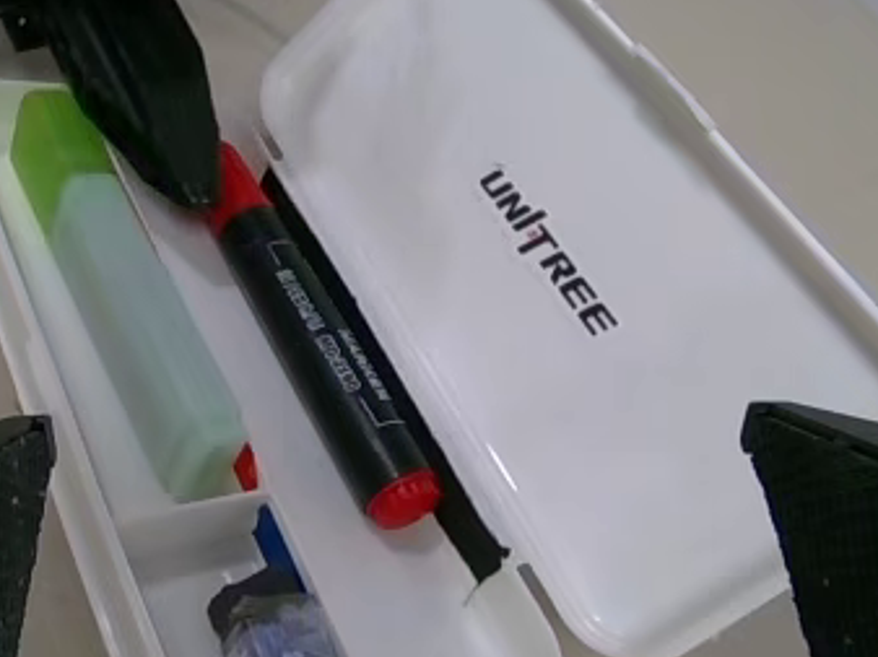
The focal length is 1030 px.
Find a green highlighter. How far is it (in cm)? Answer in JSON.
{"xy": [159, 362], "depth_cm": 22.0}
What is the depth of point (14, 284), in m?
0.220
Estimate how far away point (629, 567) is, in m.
0.218
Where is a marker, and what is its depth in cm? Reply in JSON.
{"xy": [326, 357], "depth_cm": 24.0}
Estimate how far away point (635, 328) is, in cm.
22.6
